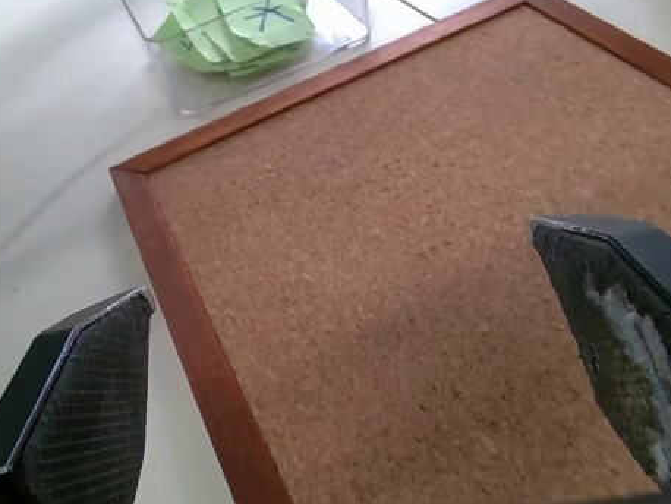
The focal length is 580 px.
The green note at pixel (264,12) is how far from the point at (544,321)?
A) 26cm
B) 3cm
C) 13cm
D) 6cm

A

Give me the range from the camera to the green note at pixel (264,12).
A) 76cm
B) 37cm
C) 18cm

B

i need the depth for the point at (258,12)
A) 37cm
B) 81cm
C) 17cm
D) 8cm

A

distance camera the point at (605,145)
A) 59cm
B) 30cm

B

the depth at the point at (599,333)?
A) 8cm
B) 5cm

A

